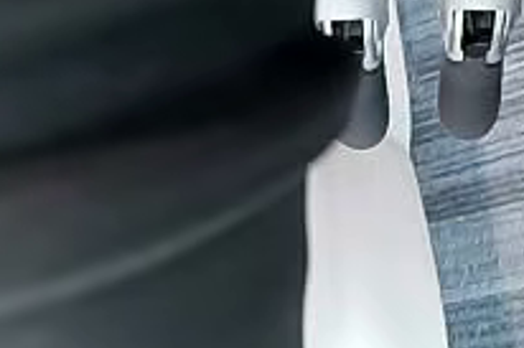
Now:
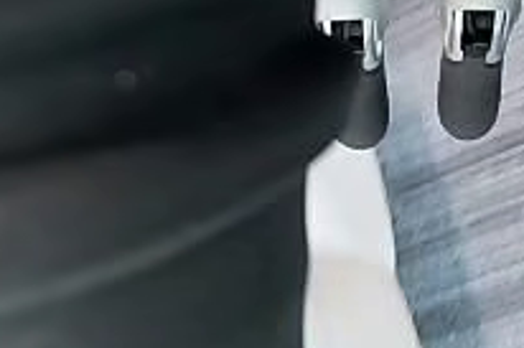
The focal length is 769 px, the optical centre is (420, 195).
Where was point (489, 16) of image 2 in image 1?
on the gripper
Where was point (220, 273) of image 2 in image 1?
on the gripper
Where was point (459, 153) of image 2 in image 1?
hidden
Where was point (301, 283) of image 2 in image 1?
on the gripper
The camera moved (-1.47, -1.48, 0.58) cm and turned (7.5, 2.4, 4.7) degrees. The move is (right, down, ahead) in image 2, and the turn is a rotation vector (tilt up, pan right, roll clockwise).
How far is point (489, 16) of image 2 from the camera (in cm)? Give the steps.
Same point in image 1: it moves with the camera, so can't triangulate
Depth by eye ≈ 15.9 cm
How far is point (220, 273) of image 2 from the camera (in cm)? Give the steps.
Same point in image 1: it moves with the camera, so can't triangulate
Depth by eye ≈ 6.5 cm
